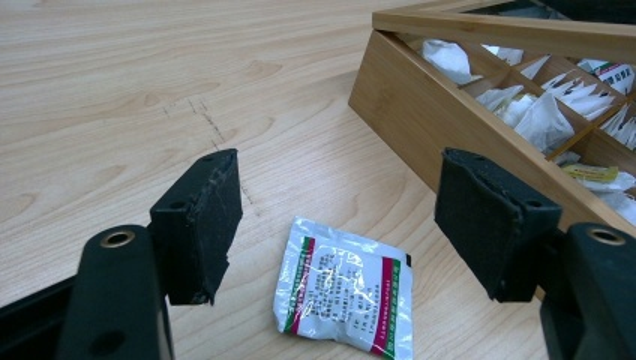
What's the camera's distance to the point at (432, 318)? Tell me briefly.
The depth of the point at (432, 318) is 194 mm.
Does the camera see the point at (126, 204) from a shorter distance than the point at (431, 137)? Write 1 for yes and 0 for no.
1
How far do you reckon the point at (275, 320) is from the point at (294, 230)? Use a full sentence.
The segment joining the point at (275, 320) and the point at (294, 230) has a length of 53 mm.
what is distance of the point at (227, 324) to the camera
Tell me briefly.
The point at (227, 324) is at a depth of 170 mm.
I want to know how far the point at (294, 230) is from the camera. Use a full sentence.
The estimated depth of the point at (294, 230) from the camera is 204 mm.
